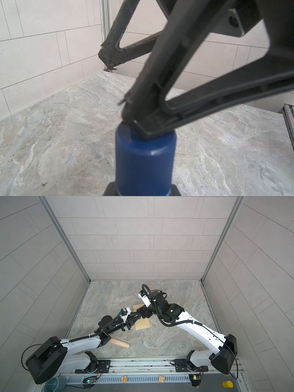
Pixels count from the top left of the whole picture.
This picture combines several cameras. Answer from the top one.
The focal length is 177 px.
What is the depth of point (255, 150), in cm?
41.8
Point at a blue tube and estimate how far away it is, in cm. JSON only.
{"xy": [144, 168], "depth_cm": 6.6}
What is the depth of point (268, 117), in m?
0.535
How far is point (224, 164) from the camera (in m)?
0.381
